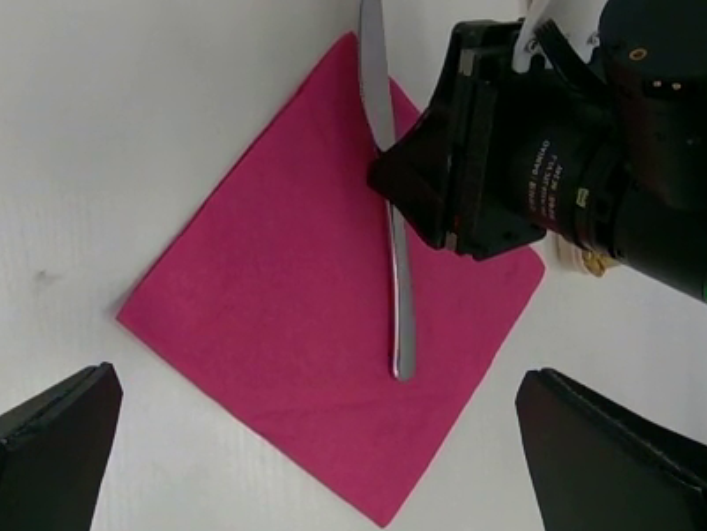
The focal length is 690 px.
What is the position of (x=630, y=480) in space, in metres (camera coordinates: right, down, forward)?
(0.039, 0.030, 0.096)

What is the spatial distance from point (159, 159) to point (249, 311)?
8.7 cm

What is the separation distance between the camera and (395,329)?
0.394 m

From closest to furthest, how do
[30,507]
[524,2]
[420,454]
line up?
[30,507] → [420,454] → [524,2]

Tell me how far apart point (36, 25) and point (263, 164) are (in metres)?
0.120

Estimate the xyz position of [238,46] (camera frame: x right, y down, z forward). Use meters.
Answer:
(-0.058, -0.109, 0.350)

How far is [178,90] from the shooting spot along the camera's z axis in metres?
0.334

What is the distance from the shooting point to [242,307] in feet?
1.147

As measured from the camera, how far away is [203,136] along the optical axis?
340 mm

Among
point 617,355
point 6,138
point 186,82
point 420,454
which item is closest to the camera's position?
point 6,138

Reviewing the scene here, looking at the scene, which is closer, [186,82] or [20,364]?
[20,364]

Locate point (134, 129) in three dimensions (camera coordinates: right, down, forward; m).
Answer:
(-0.102, -0.063, 0.323)

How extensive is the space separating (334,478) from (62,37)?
260 millimetres

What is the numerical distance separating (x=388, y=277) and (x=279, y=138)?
0.328 ft

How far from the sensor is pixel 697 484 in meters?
0.084

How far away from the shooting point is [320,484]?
375mm

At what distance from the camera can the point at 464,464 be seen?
0.428 m

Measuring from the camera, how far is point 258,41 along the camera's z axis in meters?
0.355

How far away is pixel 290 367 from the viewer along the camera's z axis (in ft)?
1.194

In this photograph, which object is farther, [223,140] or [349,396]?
[349,396]

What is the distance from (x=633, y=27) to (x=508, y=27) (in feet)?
0.321

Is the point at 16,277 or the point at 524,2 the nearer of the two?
the point at 16,277

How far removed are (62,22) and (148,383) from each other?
0.169 metres
